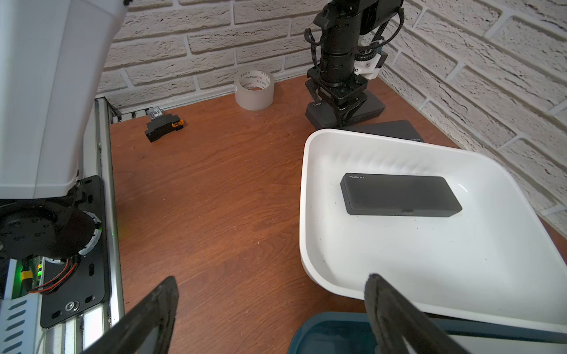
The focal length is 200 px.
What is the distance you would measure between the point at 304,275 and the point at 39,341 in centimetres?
33.0

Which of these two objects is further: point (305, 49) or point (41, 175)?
point (305, 49)

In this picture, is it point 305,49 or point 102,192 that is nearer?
point 102,192

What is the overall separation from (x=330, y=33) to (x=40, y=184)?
0.39 metres

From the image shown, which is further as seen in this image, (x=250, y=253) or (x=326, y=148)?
(x=326, y=148)

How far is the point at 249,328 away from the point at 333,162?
0.958ft

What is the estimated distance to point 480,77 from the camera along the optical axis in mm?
420

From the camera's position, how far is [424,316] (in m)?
0.07

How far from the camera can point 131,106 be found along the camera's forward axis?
502mm

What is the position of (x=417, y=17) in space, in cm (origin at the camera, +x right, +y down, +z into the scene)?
(35.6, -35.9, 48.9)

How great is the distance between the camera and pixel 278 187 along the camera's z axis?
0.37 meters

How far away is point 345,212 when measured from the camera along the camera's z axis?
34.6cm

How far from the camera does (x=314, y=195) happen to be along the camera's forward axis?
348mm

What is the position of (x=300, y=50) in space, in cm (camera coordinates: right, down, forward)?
(8.2, -34.7, 60.0)

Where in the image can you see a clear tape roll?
[255, 90]

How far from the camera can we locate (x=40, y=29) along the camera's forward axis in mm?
136

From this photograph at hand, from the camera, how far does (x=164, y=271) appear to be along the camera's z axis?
0.946ft

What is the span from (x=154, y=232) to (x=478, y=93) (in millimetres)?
690
